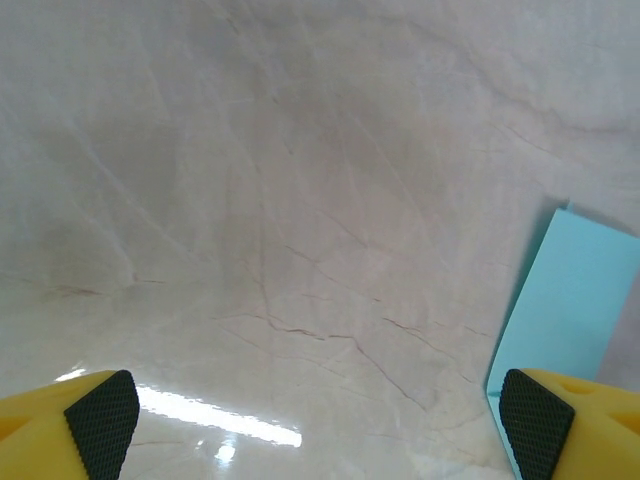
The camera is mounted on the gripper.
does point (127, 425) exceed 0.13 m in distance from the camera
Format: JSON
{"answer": false}
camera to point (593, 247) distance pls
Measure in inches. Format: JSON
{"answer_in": 8.4}
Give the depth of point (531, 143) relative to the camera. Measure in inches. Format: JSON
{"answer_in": 7.0}
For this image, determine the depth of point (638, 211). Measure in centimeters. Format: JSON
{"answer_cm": 22.5}
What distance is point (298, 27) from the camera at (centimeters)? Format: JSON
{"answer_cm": 12.3}
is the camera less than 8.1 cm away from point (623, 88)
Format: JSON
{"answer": false}
